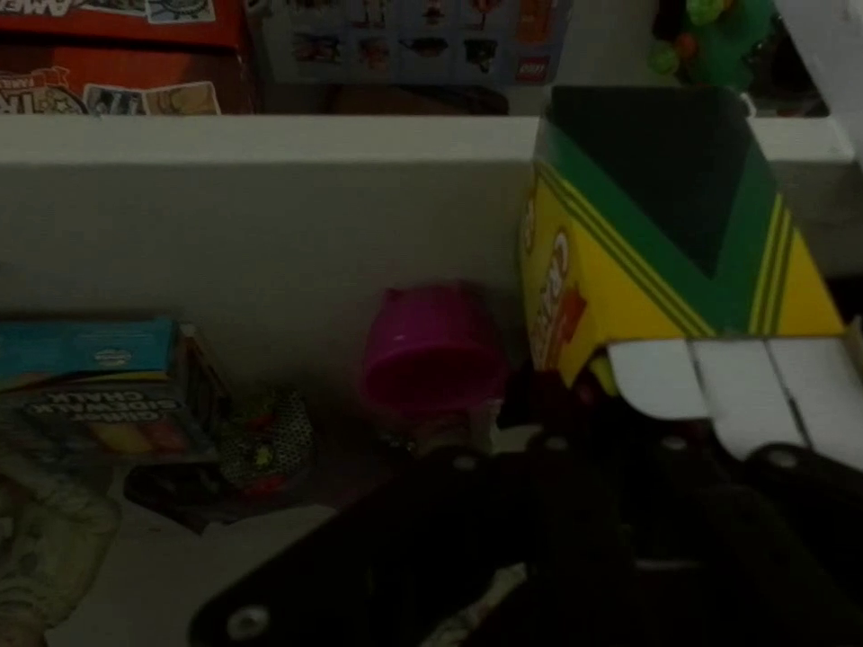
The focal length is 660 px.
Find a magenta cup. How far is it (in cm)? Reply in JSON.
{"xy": [435, 367], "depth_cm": 27.2}
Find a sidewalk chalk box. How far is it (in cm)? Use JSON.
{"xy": [100, 392], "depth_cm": 24.3}
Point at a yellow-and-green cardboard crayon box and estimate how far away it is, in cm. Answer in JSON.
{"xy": [667, 254], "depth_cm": 15.8}
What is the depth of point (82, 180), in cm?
19.3
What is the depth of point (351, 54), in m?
0.413
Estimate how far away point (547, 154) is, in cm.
18.1
